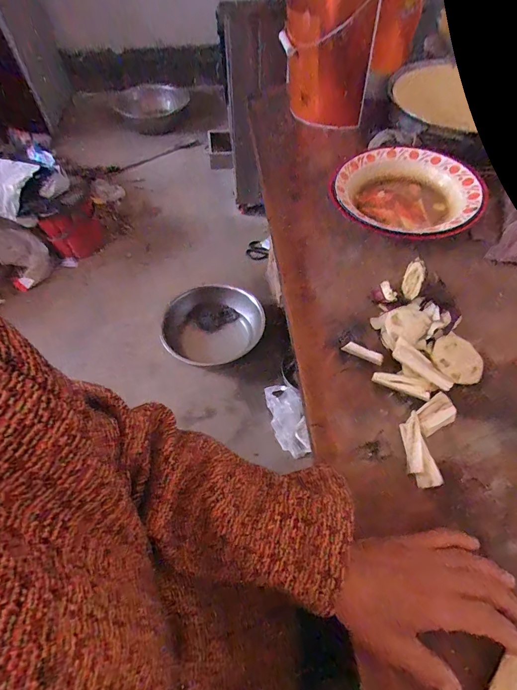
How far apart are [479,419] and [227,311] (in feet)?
2.90

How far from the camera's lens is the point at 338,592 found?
0.850ft

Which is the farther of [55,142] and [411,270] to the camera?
[55,142]

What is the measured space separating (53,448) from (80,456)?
17 mm

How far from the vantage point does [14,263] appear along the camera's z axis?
123.7cm

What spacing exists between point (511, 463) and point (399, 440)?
0.361 ft

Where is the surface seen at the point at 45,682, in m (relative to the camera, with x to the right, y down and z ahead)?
(-0.085, 0.134, 0.142)

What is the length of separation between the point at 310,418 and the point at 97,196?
141.2cm

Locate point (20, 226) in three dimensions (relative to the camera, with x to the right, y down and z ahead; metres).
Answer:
(-0.782, -0.389, 1.171)

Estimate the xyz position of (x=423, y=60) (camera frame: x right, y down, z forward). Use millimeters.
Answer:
(299, -516, 648)

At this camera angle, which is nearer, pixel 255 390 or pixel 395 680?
pixel 395 680

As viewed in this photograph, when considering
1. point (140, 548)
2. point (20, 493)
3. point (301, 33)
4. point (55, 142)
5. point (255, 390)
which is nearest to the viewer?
point (20, 493)

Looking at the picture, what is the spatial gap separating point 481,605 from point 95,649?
266mm

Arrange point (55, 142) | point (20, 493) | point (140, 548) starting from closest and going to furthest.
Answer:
point (20, 493), point (140, 548), point (55, 142)

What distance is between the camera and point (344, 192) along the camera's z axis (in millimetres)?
556

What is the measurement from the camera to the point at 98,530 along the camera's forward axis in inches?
8.68

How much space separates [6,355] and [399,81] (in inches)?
31.22

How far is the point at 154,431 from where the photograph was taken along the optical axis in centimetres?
30.3

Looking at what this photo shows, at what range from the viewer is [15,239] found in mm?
1191

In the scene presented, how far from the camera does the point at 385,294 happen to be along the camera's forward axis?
0.47 metres

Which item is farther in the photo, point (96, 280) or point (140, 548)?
point (96, 280)

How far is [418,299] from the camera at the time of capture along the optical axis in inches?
18.16

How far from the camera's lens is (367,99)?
0.68m
